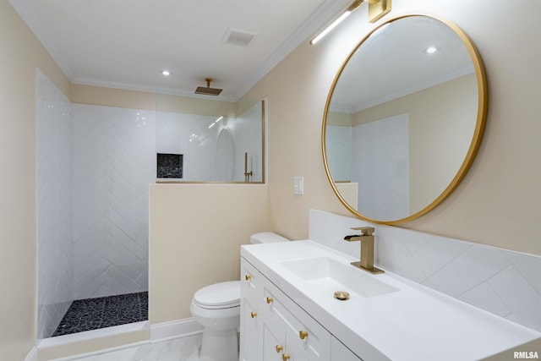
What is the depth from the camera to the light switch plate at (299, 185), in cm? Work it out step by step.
Opposite edges: (298, 176), (298, 194)
Real size across the view: about 14.0 cm
Size in pixels = 194 - 176 = 18 px
Focal length: about 280 px
Depth = focal length * real size / size in pixels = 280 * 14.0 / 18 = 217.8 cm
